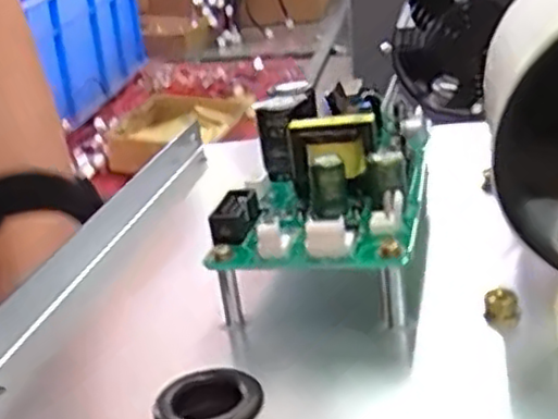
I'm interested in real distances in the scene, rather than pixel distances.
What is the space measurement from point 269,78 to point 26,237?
1031 millimetres

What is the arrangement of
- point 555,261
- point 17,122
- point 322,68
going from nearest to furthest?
point 555,261 → point 17,122 → point 322,68

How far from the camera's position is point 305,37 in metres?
1.535

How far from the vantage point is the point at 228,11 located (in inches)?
57.57

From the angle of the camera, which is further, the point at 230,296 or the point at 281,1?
the point at 281,1

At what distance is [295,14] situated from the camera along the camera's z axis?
1.531 m

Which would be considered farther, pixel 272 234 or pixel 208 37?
pixel 208 37

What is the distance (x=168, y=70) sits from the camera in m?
1.326

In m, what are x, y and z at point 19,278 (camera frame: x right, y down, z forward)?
(-0.118, 0.031, 0.339)

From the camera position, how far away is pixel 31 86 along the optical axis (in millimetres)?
367

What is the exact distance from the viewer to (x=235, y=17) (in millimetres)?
1481

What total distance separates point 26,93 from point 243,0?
1168mm

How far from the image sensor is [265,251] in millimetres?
201

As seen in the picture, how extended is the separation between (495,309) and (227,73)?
1.095 meters

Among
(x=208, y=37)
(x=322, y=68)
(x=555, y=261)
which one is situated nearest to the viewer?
(x=555, y=261)

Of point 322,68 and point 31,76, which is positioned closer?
point 31,76

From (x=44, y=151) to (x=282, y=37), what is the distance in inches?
47.69

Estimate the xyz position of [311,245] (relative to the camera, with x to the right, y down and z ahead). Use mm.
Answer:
(8, 9, 198)

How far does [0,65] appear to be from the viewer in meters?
0.361

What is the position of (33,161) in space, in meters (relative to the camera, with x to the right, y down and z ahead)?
(-0.119, -0.023, 0.361)

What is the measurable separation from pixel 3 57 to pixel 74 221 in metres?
0.087

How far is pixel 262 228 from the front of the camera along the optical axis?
200 mm

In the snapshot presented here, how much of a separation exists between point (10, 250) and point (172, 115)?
66.7 centimetres
